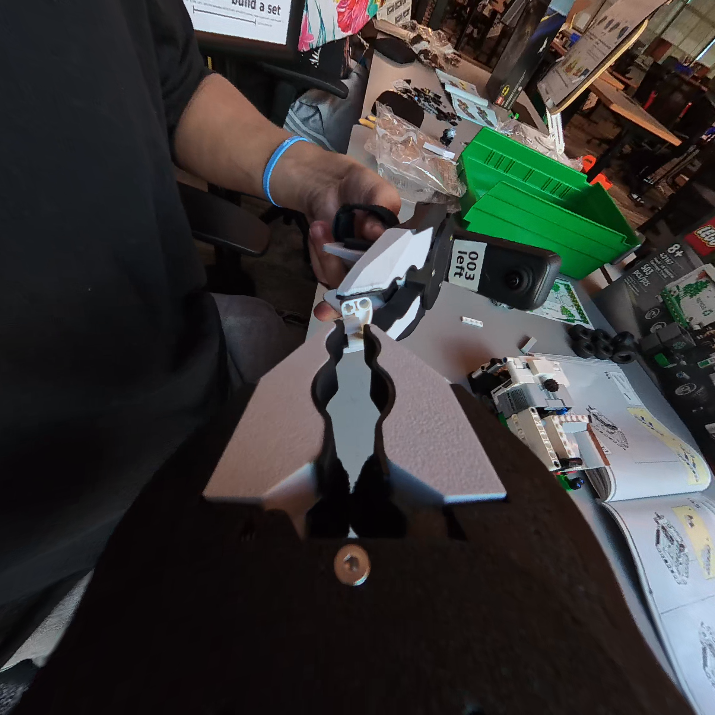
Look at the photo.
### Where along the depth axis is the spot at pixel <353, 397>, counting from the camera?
around 29.7 centimeters

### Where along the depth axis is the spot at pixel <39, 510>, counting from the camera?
around 18.7 centimeters

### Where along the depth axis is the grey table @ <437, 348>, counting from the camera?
around 37.0 centimeters

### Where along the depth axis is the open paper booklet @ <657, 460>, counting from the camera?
around 34.8 centimeters

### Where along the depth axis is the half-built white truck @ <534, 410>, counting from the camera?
around 27.9 centimeters

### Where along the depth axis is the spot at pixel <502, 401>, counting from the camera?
around 30.8 centimeters

